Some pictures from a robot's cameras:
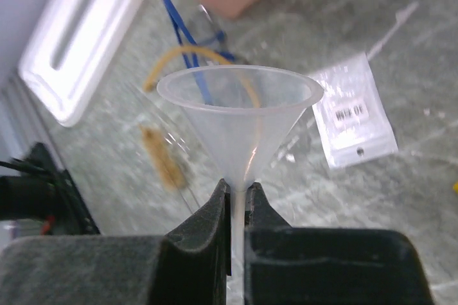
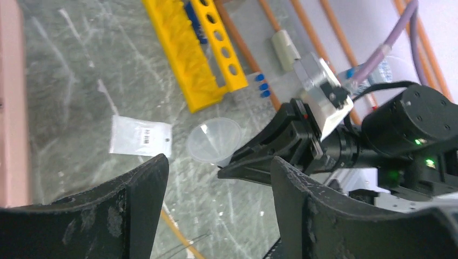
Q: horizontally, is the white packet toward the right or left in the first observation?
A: Right.
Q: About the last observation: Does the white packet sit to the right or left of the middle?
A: Left.
